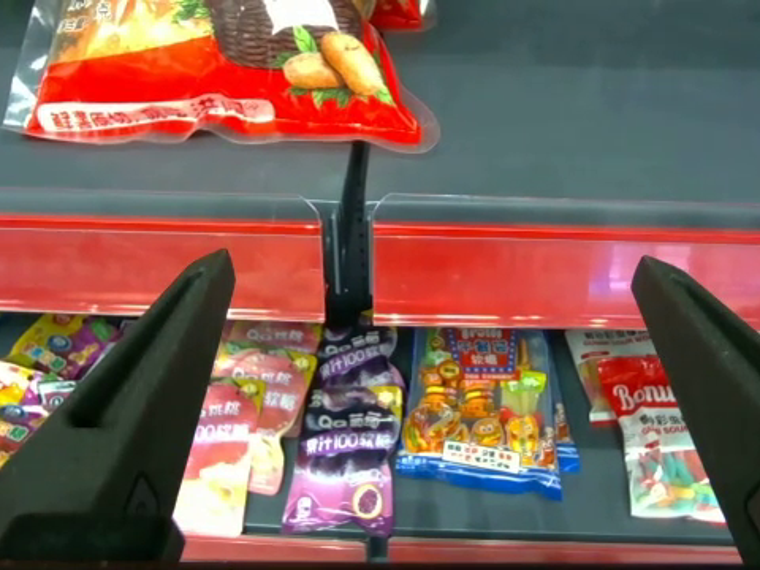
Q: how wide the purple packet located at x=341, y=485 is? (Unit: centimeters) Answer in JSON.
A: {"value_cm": 10.0}
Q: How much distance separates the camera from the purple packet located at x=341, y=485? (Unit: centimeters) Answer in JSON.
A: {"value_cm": 55.3}
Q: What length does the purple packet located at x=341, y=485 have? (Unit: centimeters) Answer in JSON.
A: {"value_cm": 15.1}
